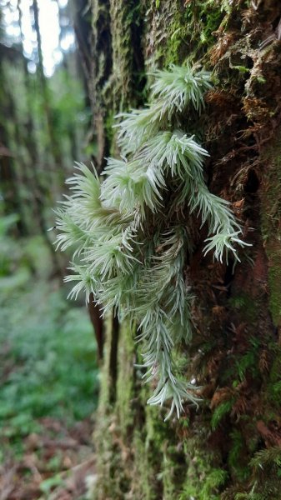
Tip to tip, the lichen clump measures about 120 millimeters.
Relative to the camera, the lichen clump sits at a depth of 179 millimeters.
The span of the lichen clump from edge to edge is 67 millimeters.
